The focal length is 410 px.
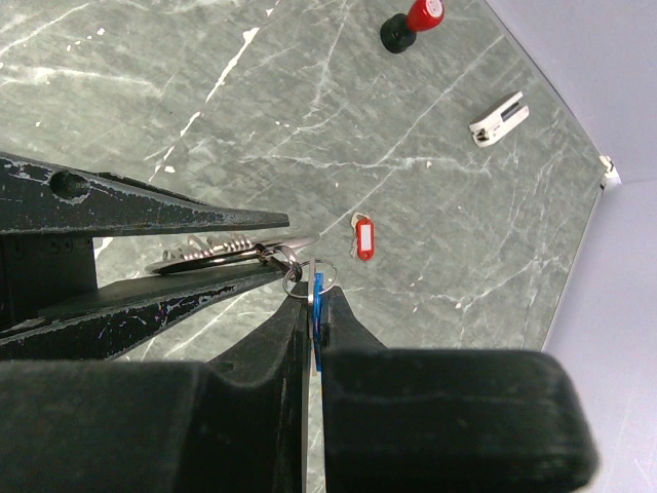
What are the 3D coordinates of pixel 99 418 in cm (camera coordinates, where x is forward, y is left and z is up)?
(3.1, 1.9, -1.4)

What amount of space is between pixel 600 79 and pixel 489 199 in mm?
270

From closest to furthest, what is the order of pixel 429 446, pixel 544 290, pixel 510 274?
pixel 429 446 → pixel 510 274 → pixel 544 290

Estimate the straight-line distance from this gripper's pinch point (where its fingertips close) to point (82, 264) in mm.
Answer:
96

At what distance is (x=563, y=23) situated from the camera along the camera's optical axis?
572 millimetres

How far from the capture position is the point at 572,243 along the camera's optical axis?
67.9 centimetres

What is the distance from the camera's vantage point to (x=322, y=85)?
452mm

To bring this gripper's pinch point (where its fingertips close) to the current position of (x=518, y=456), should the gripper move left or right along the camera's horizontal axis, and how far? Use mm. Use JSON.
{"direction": "right", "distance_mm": 17}

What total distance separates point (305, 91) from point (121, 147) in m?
0.196

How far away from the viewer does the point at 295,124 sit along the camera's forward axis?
0.437 m

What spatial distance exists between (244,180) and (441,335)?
0.325 meters

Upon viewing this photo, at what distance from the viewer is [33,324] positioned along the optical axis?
110 millimetres

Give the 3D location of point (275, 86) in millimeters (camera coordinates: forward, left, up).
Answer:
(426, 64, 166)

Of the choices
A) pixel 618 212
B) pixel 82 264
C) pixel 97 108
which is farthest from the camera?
pixel 618 212

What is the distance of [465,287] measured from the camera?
1.829 feet

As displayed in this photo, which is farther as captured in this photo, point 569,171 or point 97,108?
point 569,171

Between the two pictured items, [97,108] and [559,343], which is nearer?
[97,108]

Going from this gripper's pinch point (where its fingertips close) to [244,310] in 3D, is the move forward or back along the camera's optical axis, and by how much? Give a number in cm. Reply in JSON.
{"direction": "forward", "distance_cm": 26.0}

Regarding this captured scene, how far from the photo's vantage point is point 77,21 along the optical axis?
1.119 feet

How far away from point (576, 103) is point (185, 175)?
0.645 meters

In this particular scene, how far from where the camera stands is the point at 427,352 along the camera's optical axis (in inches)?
1.37

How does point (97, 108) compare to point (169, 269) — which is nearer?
point (169, 269)

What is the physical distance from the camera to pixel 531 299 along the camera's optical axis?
62.6 centimetres

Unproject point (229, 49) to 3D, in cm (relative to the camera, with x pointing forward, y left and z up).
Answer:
(40.3, 10.7, 19.4)

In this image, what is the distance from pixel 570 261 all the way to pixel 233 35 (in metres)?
0.616

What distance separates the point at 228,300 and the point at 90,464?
386 millimetres

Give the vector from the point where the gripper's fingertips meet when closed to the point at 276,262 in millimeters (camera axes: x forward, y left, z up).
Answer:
(13, 21, 9)
